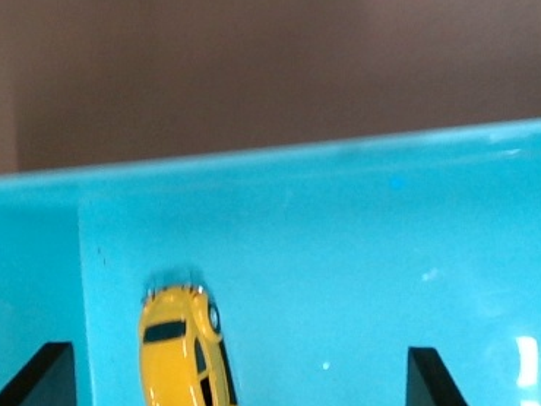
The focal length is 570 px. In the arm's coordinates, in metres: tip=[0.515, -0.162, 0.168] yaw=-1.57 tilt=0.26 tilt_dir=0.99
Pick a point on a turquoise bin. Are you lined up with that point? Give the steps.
Turquoise bin: at (528, 249)
Going straight down, the gripper lands at: (326, 261)
Gap right in the image ~ 0.112 m
Gap up in the image ~ 0.009 m
Image right, in the arm's axes = (cos(yaw), sin(yaw)) = (cos(-1.57), sin(-1.57)) = (0.001, -1.000)
Image up, in the arm's axes = (-sin(yaw), cos(yaw)) = (1.000, 0.001)
Move = gap right * image right + gap up * image up = 0.112 * (0.001, -1.000) + 0.009 * (1.000, 0.001) = (0.009, -0.112) m
New position = tip + move = (0.515, -0.162) + (0.009, -0.112) = (0.524, -0.274) m
Distance to move = sqrt(0.009**2 + (-0.112)**2) = 0.112 m
Lined up (within 0.02 m)? 0.112 >= 0.02, so no
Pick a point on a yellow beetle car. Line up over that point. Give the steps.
Yellow beetle car: at (189, 395)
Going straight down, the gripper lands at: (326, 261)
Gap right in the image ~ -0.072 m
Gap up in the image ~ -0.070 m
Image right, in the arm's axes = (cos(yaw), sin(yaw)) = (cos(-1.57), sin(-1.57)) = (0.001, -1.000)
Image up, in the arm's axes = (-sin(yaw), cos(yaw)) = (1.000, 0.001)
Move = gap right * image right + gap up * image up = -0.072 * (0.001, -1.000) + (-0.070) * (1.000, 0.001) = (-0.070, 0.072) m
New position = tip + move = (0.515, -0.162) + (-0.070, 0.072) = (0.445, -0.090) m
Distance to move = sqrt((-0.070)**2 + 0.072**2) = 0.100 m
Lined up before moving (within 0.02 m)? 0.100 >= 0.02, so no
